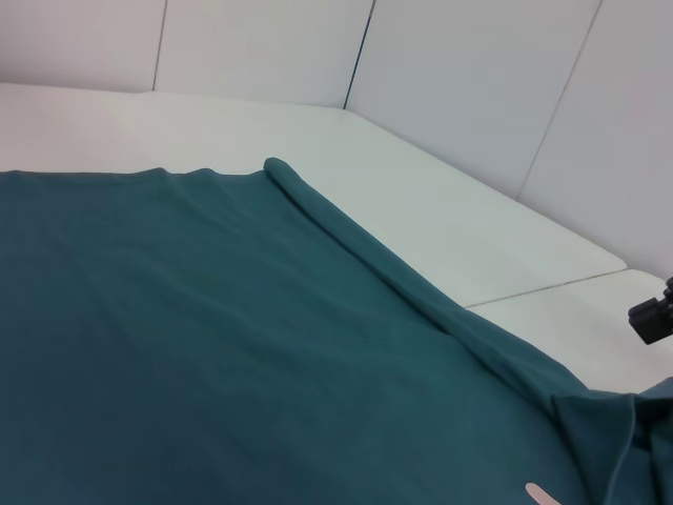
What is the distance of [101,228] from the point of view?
517mm

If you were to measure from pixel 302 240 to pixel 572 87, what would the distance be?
49.3 cm

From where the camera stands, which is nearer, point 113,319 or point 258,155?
point 113,319

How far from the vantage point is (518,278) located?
67.8cm

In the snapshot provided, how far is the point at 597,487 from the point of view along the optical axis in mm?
397

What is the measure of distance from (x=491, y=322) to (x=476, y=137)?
1.678 ft

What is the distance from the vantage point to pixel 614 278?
0.759 meters

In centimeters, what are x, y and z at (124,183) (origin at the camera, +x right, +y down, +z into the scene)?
(-19.3, -6.9, 60.8)

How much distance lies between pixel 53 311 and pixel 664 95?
737 millimetres

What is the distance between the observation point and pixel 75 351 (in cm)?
37.7

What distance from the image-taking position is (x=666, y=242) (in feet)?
2.647

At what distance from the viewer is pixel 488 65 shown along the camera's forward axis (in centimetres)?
96.1

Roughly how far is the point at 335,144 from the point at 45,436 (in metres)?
0.692

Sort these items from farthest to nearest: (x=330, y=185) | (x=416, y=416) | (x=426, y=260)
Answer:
(x=330, y=185), (x=426, y=260), (x=416, y=416)

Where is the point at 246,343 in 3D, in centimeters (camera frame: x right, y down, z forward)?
(-5.6, 5.9, 43.2)

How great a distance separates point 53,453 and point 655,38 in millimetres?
807

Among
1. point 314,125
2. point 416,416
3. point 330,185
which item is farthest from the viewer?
point 314,125

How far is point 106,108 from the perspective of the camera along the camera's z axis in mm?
798

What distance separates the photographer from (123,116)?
2.596 ft

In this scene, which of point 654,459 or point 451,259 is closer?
point 654,459

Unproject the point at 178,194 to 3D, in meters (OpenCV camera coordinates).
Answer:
(-0.145, -0.060, 0.614)

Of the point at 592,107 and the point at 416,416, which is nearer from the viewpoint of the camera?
the point at 416,416

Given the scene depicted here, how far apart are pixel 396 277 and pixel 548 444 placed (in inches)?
8.30
